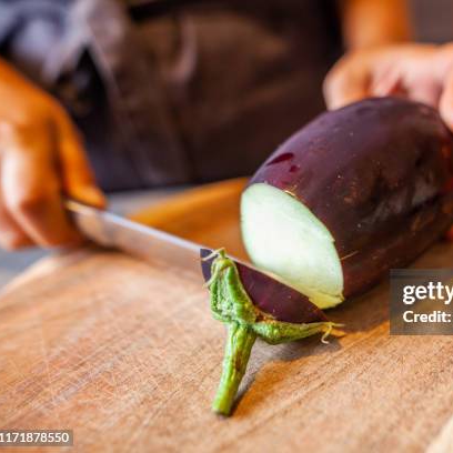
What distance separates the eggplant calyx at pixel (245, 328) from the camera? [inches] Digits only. 12.6
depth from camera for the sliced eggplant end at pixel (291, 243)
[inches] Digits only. 13.3
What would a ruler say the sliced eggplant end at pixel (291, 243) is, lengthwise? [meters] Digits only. 0.066
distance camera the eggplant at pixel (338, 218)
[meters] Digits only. 0.323
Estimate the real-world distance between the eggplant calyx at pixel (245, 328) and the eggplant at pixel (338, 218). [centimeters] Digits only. 6.1
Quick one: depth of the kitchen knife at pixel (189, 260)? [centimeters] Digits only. 37.1
